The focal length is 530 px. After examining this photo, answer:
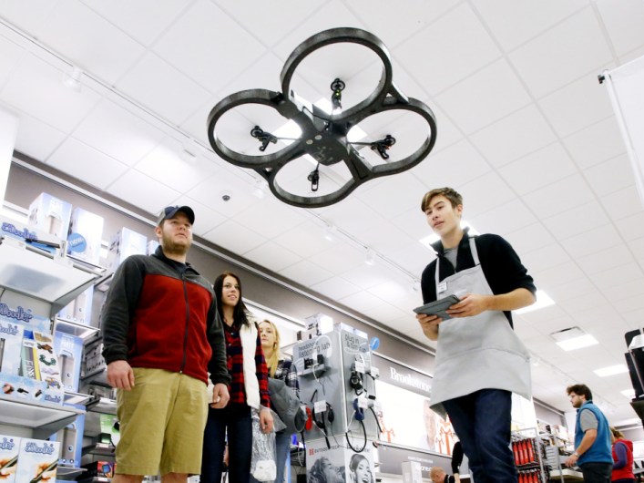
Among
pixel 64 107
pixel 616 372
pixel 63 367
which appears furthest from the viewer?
pixel 616 372

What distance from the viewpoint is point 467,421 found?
69.6 inches

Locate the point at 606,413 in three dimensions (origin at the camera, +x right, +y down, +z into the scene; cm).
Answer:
(815, 493, 1521)

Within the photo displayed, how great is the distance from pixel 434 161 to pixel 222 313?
287 centimetres

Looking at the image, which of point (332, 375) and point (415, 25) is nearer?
point (415, 25)

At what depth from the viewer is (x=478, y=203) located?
587cm

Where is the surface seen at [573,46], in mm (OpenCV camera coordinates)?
(1959, -1522, 4134)

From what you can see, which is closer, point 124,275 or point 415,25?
point 124,275

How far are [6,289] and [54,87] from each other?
1879 mm

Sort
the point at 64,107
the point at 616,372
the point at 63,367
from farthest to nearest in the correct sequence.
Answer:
the point at 616,372, the point at 64,107, the point at 63,367

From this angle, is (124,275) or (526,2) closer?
(124,275)

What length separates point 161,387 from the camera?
2.00 meters

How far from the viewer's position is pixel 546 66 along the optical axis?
4.30 meters

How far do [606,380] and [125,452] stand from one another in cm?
1305

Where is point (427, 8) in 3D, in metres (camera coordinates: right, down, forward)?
(0.74, -1.64, 3.75)

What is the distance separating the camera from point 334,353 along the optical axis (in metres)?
4.97

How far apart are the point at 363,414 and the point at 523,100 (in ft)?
10.1

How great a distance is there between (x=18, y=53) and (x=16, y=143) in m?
1.05

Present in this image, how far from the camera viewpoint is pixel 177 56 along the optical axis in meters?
4.03

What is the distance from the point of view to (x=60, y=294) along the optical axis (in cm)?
330

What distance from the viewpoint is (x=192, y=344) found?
2196 mm

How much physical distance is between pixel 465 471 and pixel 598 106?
454cm

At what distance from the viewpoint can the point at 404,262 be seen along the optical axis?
7049 mm
